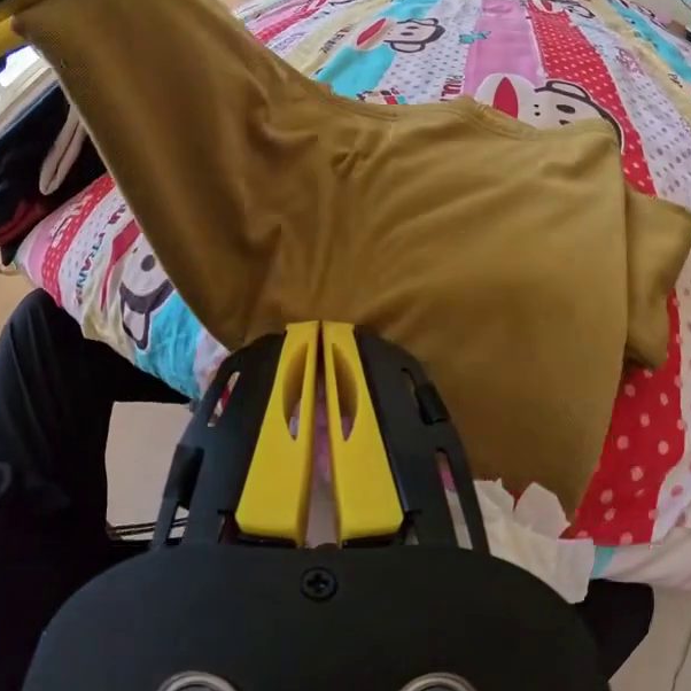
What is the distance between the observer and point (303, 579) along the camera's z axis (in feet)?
0.151

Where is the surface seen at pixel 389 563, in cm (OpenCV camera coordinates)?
(0.8, 3.8, 4.9)

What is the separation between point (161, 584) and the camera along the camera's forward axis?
0.133 ft

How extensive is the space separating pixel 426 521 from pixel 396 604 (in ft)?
0.070

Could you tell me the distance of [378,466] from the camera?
7.2 cm

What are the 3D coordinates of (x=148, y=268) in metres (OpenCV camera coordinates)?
(-0.201, -0.079, 0.286)

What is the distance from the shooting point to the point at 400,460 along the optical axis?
0.073 metres

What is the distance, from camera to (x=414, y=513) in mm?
63

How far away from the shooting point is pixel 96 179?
476mm

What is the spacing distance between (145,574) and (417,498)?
0.185 feet

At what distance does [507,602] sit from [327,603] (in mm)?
32

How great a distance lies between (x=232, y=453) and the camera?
0.071 m

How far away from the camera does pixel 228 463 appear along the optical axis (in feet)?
0.226

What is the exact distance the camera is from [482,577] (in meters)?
0.046

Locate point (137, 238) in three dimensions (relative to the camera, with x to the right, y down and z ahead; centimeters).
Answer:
(-24.0, -12.4, 31.1)

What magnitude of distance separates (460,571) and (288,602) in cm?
3.0
